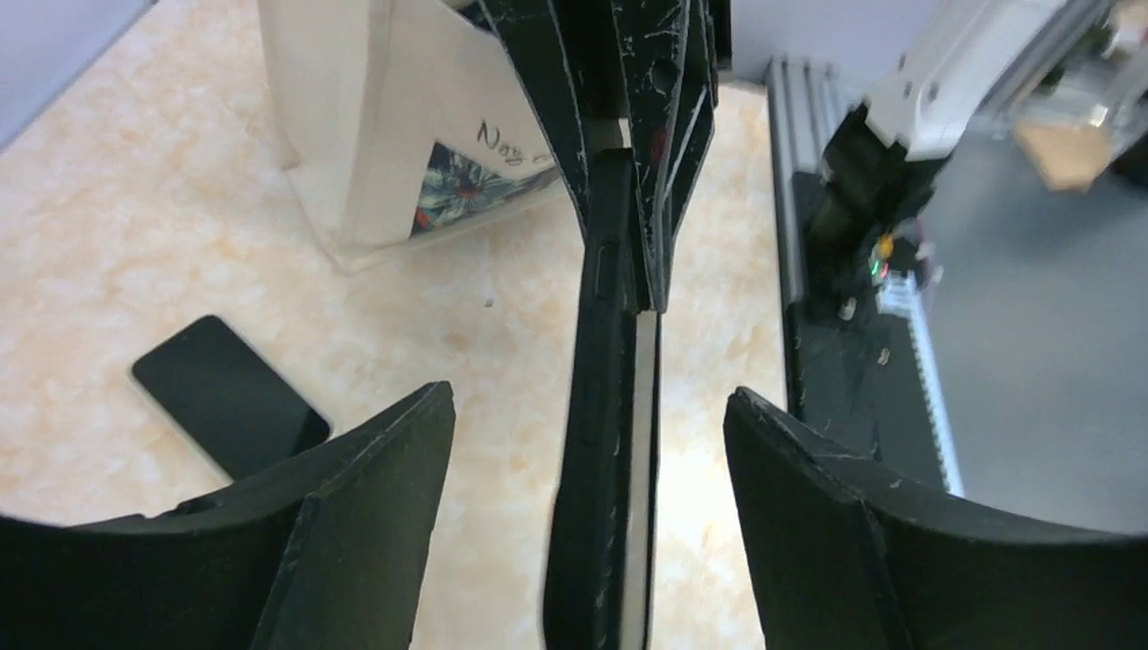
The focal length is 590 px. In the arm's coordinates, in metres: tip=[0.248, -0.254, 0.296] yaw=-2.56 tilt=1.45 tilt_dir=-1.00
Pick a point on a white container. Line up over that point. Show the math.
White container: pixel (412, 141)
Where the gripper would land: (583, 401)
Error right in the picture ≈ -0.105 m
Error up in the picture ≈ 0.258 m
Picture right, in the arm's axes = (cos(yaw), sin(yaw)) = (cos(-2.56), sin(-2.56)) = (-0.836, -0.549)
Picture up, in the arm's axes = (-sin(yaw), cos(yaw)) = (0.549, -0.836)
Move = error right × picture right + error up × picture up = -0.105 × (-0.836, -0.549) + 0.258 × (0.549, -0.836) = (0.229, -0.158) m
Target = tip + move = (0.248, -0.254) + (0.229, -0.158) = (0.477, -0.412) m
Length of the move = √(0.229² + (-0.158)²) = 0.278 m
Lined up to begin with (within 0.02 m)? 0.278 ≥ 0.02, so no
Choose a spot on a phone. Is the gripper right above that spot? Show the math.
Phone: pixel (229, 400)
Where the gripper would land: (583, 401)
Error right in the picture ≈ -0.227 m
Error up in the picture ≈ 0.116 m
Picture right, in the arm's axes = (cos(yaw), sin(yaw)) = (cos(-2.56), sin(-2.56)) = (-0.836, -0.549)
Picture up, in the arm's axes = (-sin(yaw), cos(yaw)) = (0.549, -0.836)
Move = error right × picture right + error up × picture up = -0.227 × (-0.836, -0.549) + 0.116 × (0.549, -0.836) = (0.253, 0.028) m
Target = tip + move = (0.248, -0.254) + (0.253, 0.028) = (0.501, -0.226) m
Length of the move = √(0.253² + 0.028²) = 0.255 m
Lined up (within 0.02 m)? 0.255 ≥ 0.02, so no
